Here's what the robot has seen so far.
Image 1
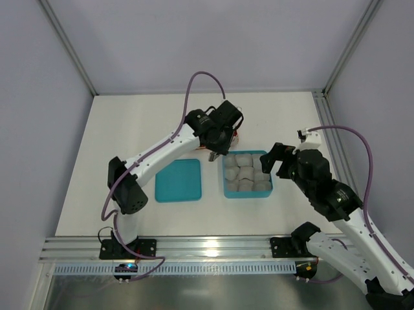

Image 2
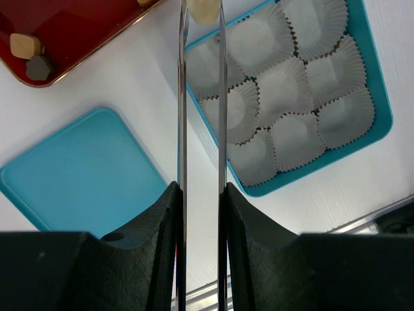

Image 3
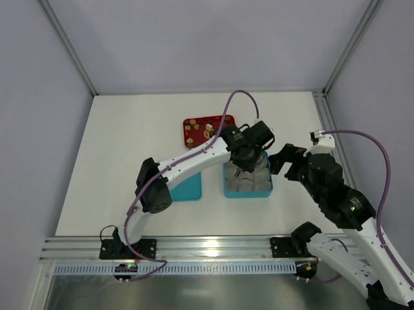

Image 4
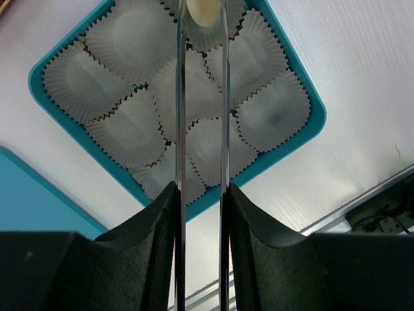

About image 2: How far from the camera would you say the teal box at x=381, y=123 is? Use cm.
~28.7 cm
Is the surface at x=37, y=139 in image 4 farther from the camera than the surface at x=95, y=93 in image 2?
no
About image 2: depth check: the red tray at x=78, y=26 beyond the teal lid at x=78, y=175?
no
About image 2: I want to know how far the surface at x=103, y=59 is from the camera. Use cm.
~29.0 cm
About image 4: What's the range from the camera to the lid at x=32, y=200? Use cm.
~28.8 cm
